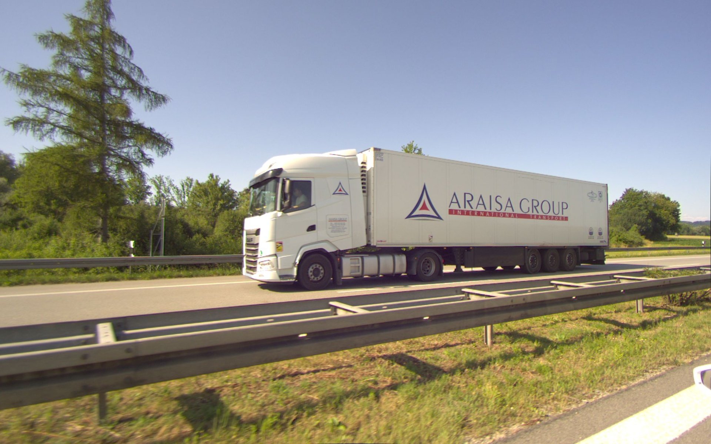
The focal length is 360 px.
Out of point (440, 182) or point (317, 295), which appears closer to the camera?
point (317, 295)

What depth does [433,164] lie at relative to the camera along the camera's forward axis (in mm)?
12166

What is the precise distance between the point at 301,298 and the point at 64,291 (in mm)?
7665

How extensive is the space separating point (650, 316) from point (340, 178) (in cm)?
750

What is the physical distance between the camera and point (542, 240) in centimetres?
1522

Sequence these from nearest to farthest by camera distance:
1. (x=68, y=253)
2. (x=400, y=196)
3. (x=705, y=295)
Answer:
(x=705, y=295), (x=400, y=196), (x=68, y=253)

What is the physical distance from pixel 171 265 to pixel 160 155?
19.3 feet

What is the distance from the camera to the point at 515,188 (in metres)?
14.3

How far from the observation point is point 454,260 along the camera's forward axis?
42.2 feet

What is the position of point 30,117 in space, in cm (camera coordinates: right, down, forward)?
(-1239, -392, 1379)

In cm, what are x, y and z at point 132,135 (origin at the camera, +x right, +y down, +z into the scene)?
(-958, -364, 1546)

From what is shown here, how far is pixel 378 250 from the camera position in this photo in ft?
36.2

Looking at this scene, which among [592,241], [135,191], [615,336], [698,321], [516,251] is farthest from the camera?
[135,191]

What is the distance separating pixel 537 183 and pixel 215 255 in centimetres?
1484

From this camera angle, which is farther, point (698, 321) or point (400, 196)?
point (400, 196)

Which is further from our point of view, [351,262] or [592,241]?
[592,241]

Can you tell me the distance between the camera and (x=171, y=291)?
1071cm

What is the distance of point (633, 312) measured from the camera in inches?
260

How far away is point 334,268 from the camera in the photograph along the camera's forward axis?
1026cm

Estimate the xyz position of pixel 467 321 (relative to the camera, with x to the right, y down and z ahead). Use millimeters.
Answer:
(1194, 1014, 3979)

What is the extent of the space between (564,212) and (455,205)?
6.55 metres

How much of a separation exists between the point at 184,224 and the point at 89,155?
4004 centimetres

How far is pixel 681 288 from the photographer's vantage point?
22.3 ft
